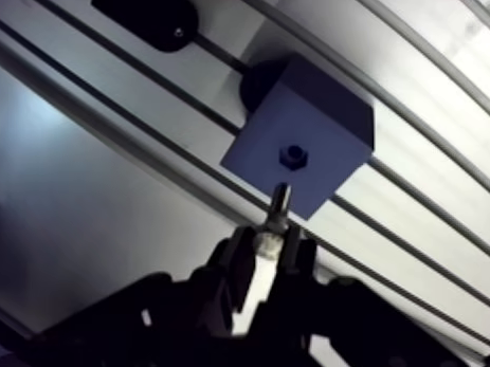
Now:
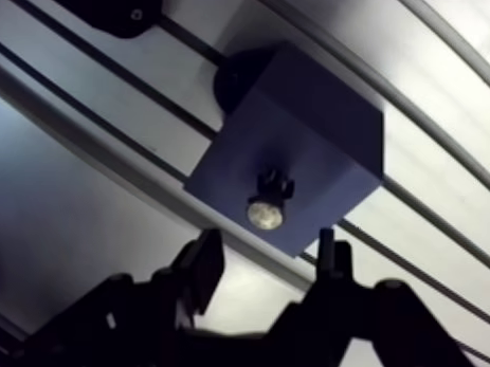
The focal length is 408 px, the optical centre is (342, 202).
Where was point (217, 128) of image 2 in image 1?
[240, 126]
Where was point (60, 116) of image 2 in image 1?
[103, 120]
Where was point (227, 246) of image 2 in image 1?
hidden
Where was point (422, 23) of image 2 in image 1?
[400, 36]
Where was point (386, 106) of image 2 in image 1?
[375, 102]
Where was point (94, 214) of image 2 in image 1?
[128, 206]
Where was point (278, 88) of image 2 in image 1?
[295, 84]
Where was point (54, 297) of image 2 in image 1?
[79, 295]
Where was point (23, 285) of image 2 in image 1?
[49, 284]
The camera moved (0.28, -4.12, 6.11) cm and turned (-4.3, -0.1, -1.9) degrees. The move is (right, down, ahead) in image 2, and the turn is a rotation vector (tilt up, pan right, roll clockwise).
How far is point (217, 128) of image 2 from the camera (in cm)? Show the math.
Match in image 1: (240, 126)
Lens distortion: too large to triangulate
Depth ≈ 26.0 cm
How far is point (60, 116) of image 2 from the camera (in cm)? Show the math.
Match in image 1: (103, 120)
Lens distortion: too large to triangulate
Depth ≈ 26.1 cm
